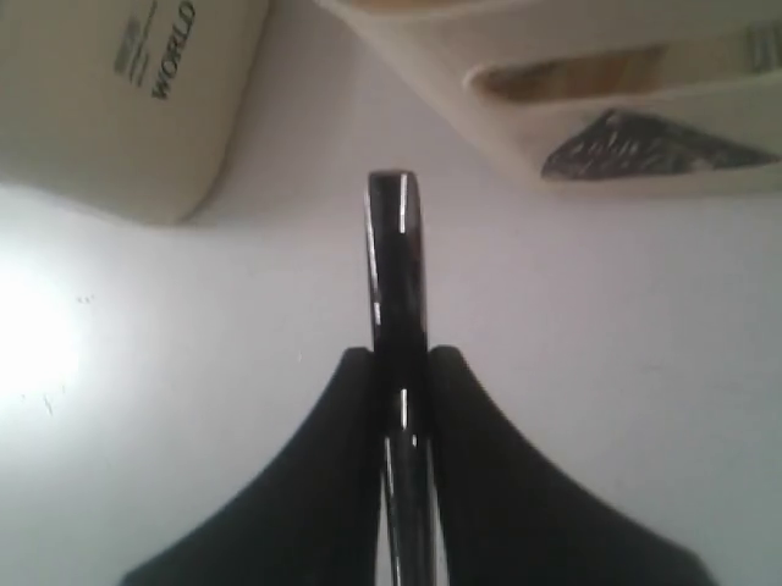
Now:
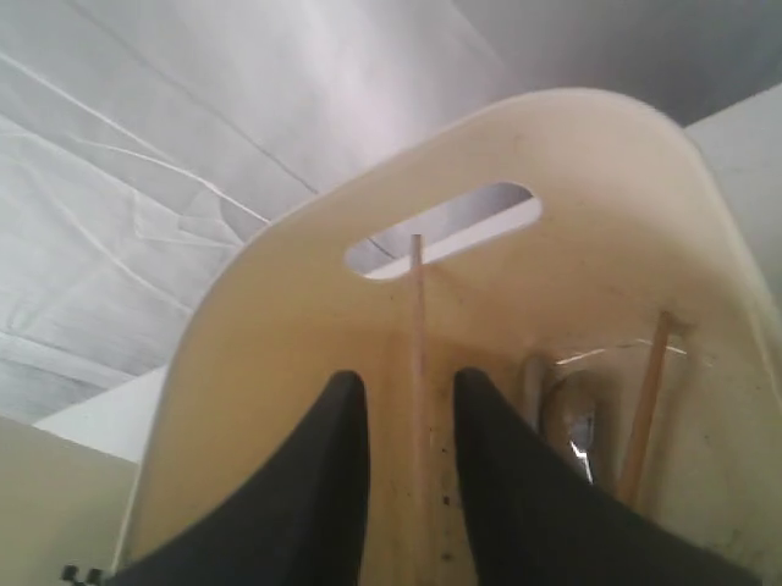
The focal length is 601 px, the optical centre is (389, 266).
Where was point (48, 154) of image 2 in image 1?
out of view
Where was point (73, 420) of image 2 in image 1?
out of view
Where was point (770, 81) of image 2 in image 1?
out of view
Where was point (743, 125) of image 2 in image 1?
out of view
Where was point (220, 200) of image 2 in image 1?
out of view
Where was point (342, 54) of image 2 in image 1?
out of view
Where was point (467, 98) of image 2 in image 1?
out of view
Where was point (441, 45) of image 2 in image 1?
out of view
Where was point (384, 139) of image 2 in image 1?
out of view
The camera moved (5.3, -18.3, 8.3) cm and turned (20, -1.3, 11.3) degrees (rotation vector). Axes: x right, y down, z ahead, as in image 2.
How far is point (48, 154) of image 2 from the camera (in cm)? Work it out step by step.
Same point in image 1: out of view, so can't triangulate
Depth: about 40.7 cm
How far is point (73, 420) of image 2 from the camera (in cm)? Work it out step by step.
Same point in image 1: out of view, so can't triangulate
Depth: about 50.6 cm
